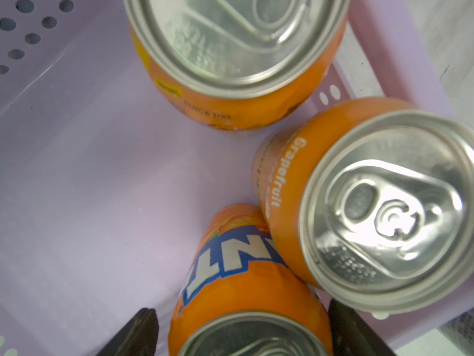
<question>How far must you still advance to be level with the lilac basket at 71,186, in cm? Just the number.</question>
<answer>8.9</answer>
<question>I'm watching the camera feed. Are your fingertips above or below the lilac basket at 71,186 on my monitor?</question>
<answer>below</answer>
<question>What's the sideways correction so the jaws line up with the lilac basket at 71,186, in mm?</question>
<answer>left by 122</answer>
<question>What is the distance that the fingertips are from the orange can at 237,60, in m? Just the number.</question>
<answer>0.092</answer>
